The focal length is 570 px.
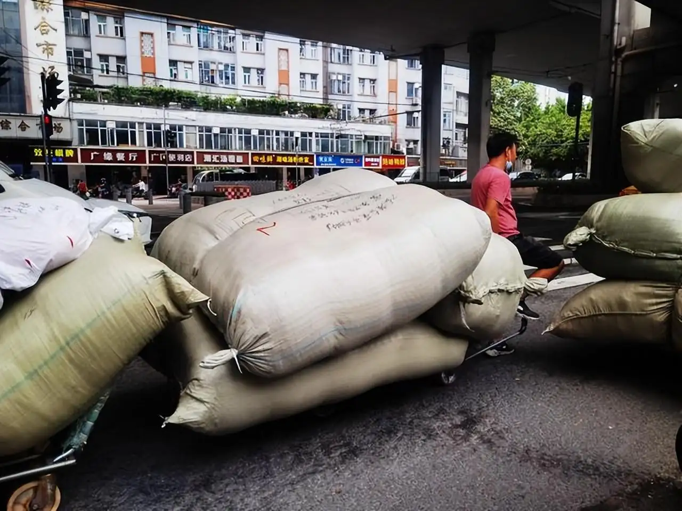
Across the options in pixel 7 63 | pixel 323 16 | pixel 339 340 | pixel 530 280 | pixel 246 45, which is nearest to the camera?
pixel 339 340

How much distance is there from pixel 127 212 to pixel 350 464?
5.59m

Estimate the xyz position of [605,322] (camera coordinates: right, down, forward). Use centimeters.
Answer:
(145, 37, 313)

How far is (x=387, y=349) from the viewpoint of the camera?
8.68 ft

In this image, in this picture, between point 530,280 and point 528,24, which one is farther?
point 528,24

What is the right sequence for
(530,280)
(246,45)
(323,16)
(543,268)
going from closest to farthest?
(530,280), (543,268), (323,16), (246,45)

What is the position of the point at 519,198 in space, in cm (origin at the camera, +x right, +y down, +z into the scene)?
(634, -203, 2031)

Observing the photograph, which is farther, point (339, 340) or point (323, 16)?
point (323, 16)

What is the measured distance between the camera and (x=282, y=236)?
2.43 metres

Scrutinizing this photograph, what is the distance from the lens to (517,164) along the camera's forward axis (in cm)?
5497

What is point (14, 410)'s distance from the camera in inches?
69.2

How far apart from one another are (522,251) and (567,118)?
4672 cm

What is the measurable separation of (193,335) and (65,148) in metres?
35.5

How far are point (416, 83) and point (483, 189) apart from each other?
158 ft

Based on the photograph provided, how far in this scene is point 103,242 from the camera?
212 cm

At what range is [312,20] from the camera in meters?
19.5

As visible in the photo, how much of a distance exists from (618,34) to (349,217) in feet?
49.3

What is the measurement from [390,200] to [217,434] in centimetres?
138

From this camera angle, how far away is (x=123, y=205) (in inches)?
281

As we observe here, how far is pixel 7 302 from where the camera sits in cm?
193

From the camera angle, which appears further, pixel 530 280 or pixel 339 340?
pixel 530 280

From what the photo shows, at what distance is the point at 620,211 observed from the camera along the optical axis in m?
3.09

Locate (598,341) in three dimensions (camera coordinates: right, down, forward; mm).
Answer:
(1551, 519, 3455)
